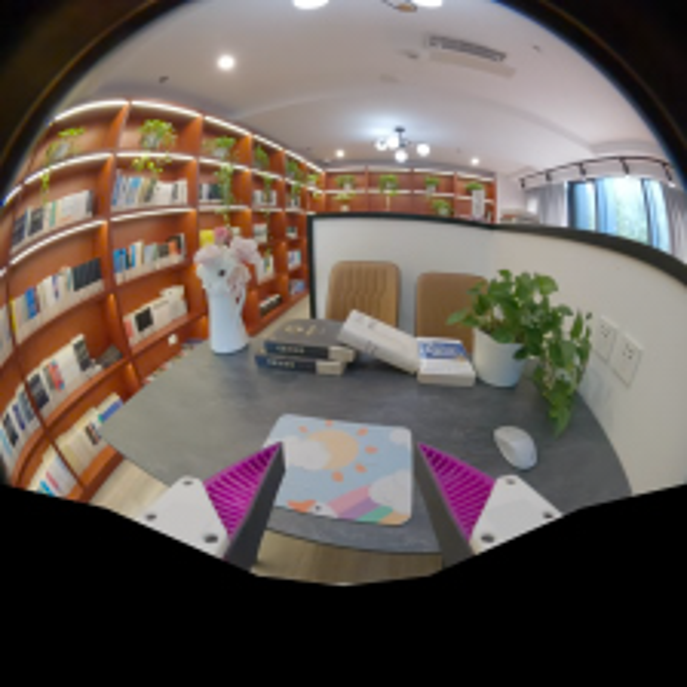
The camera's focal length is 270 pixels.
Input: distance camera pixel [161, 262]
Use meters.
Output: 1.53 m.
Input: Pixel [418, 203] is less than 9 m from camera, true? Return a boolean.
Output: True
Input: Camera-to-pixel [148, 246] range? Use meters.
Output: 1.40 m.
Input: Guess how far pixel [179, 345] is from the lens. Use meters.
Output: 1.98 m.
